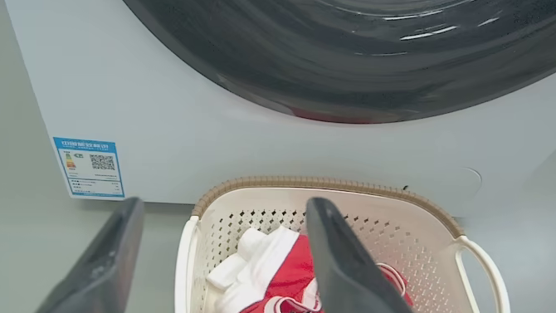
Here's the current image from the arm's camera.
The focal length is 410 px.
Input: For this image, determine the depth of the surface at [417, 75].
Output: Roughly 39.9 cm.
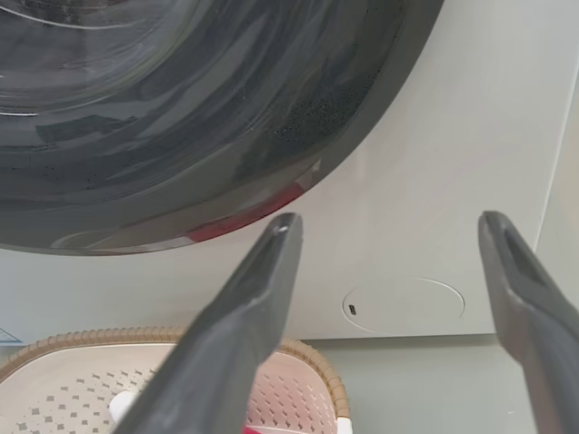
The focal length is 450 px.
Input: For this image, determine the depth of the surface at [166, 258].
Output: Roughly 37.4 cm.
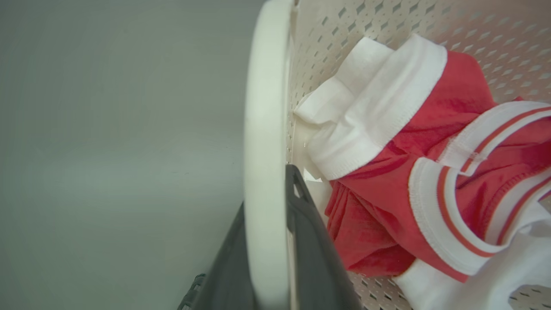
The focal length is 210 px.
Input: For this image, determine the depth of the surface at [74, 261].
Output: Roughly 32.9 cm.
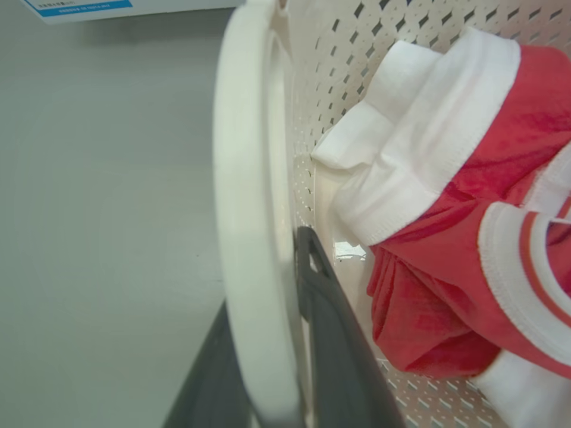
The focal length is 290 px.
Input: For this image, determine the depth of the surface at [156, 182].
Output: Roughly 24.2 cm.
